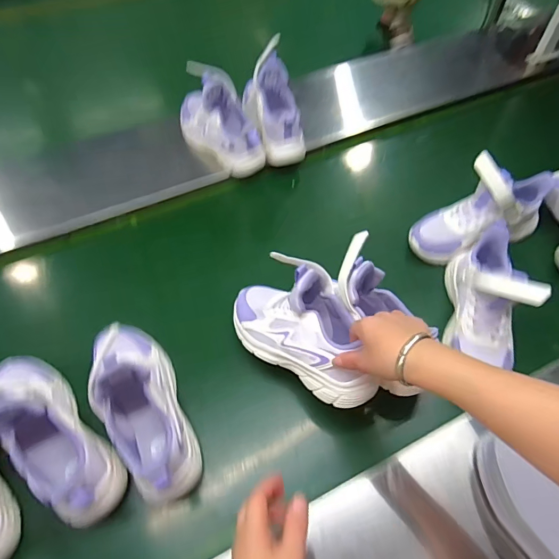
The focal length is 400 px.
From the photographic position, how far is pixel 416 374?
0.364 metres

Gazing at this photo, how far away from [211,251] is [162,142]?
0.298m

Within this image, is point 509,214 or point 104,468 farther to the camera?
point 509,214

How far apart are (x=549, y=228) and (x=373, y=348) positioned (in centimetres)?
52.0

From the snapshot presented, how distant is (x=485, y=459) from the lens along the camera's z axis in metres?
0.454

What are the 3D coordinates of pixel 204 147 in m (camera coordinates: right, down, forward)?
(-0.149, -0.263, 0.801)

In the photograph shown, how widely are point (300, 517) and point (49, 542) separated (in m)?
0.312

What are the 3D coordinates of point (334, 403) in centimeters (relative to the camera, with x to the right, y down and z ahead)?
(6.6, 14.9, 48.3)

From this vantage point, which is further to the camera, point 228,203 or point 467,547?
point 228,203

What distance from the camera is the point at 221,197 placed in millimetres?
764

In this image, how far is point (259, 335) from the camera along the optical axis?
539 mm

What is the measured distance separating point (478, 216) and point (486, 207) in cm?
1.8

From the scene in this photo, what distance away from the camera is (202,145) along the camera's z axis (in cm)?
80.1

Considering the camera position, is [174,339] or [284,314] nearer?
[284,314]

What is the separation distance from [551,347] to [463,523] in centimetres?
29.8

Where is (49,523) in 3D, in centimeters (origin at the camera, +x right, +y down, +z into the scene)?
(-26.6, 28.2, 46.4)

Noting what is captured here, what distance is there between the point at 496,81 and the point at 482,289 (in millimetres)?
808

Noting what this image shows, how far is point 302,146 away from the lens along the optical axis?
30.91 inches

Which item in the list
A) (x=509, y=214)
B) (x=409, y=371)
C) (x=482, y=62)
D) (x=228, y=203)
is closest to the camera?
(x=409, y=371)

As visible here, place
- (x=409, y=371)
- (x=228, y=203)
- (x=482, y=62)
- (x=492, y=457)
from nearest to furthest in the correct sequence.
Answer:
(x=409, y=371) → (x=492, y=457) → (x=228, y=203) → (x=482, y=62)

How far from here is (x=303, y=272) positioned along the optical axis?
486 mm

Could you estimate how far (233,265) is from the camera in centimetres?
69.7

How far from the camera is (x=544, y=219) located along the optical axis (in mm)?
725
